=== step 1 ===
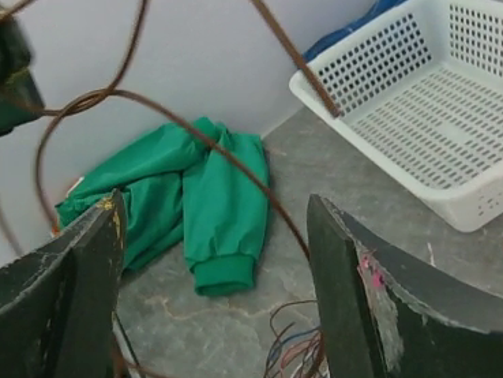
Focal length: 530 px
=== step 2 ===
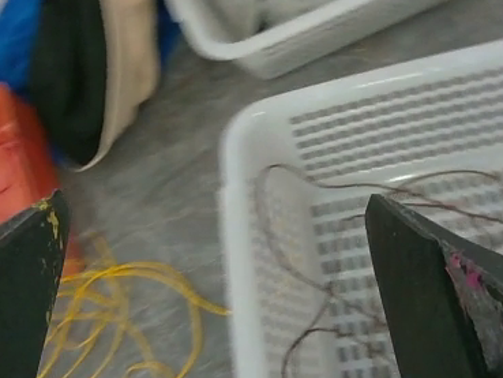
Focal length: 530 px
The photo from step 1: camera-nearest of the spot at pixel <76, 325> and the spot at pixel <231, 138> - The spot at pixel <76, 325>
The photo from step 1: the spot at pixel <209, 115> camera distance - 88.9cm
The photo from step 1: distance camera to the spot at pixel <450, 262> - 56.3cm
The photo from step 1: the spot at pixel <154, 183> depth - 75.3cm
